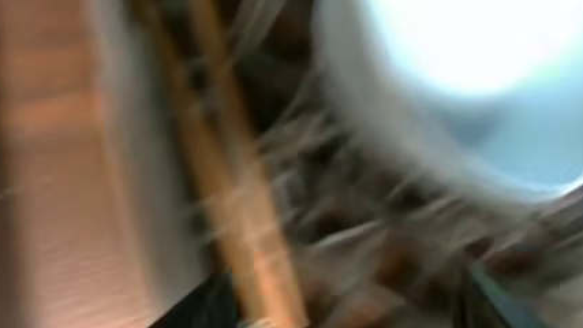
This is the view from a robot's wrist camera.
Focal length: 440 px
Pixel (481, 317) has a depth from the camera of 0.08 m.
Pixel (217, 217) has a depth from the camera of 0.22 m.
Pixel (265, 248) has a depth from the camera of 0.23 m.
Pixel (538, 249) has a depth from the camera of 0.27 m.
